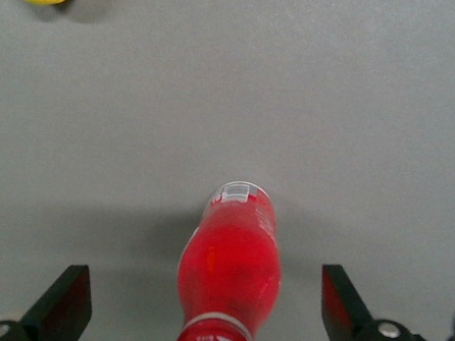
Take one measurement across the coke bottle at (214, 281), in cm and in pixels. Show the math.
Real size ≈ 4.4 cm
Edge pixels: (178, 279), (278, 287)
Apparent size = √((278 - 178)² + (287 - 279)²) = 100 px
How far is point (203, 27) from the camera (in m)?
0.29
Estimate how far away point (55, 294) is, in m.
0.12
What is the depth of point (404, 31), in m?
0.28
